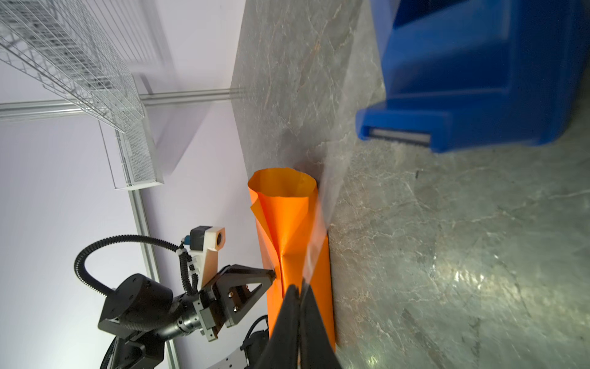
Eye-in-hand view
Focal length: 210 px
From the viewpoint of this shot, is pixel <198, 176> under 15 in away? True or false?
false
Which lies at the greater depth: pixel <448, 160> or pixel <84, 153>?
pixel <84, 153>
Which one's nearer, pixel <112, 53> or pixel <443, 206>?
pixel <443, 206>
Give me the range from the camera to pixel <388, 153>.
approx. 6.7 in
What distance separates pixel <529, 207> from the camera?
approx. 3.9 in
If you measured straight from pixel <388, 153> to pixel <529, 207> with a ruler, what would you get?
approx. 3.4 in
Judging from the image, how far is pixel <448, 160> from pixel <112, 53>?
approx. 25.7 in
